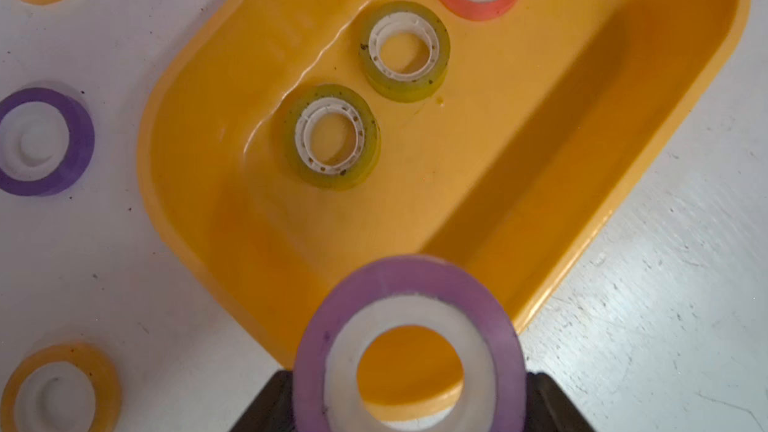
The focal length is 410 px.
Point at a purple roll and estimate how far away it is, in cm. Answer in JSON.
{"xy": [33, 166], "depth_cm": 21.9}
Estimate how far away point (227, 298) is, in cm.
15.3
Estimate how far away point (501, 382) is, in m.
0.10
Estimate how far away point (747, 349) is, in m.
0.21
